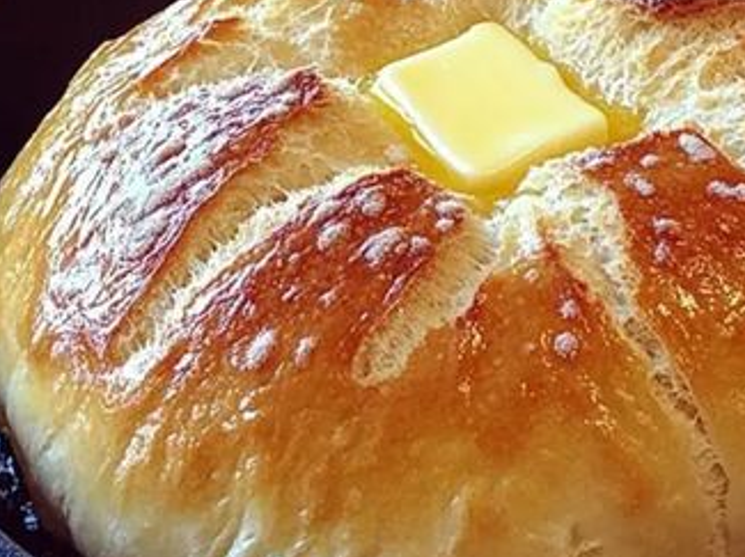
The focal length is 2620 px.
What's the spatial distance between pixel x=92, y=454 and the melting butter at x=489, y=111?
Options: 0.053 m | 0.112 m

0.112 m

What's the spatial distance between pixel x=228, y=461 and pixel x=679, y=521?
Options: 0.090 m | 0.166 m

0.090 m

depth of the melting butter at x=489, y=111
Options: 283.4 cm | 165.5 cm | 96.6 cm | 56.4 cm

56.4 cm

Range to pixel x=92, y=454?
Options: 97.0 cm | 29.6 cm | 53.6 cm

53.6 cm

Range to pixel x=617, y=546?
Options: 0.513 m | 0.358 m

0.513 m

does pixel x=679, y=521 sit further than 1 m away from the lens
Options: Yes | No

No

